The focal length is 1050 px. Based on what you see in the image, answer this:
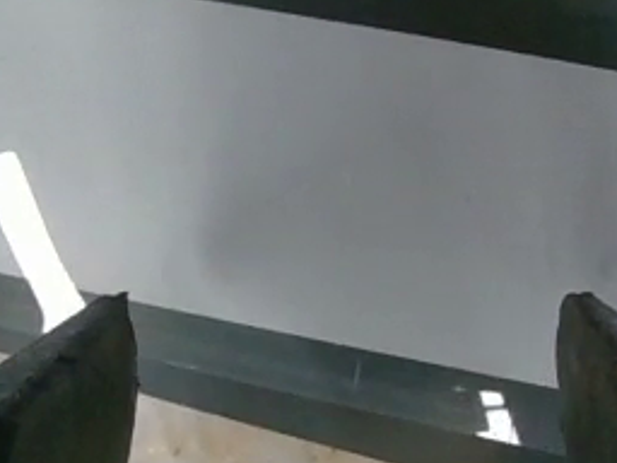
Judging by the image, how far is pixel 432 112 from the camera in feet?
0.501

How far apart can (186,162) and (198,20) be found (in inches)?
0.88

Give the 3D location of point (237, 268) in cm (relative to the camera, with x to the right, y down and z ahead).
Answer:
(-1.1, 0.6, 16.8)

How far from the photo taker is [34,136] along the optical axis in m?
0.168

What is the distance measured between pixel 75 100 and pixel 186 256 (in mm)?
30

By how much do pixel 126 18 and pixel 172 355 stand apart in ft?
0.183

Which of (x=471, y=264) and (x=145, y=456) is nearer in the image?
(x=471, y=264)

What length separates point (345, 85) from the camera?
15.4cm

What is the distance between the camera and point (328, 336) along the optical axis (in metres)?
0.169

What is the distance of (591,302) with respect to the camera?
14.0 cm

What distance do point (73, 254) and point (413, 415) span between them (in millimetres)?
61

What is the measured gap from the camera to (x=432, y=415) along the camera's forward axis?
0.169 metres

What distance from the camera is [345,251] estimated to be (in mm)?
163

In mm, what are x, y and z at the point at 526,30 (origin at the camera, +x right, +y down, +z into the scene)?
(31, -29, 146)

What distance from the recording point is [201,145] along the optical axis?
6.40 inches

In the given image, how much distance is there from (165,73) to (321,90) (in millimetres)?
24

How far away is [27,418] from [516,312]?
8.3cm

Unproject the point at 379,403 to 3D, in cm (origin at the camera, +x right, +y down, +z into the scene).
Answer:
(1.2, 2.8, 17.1)

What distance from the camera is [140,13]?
158 mm
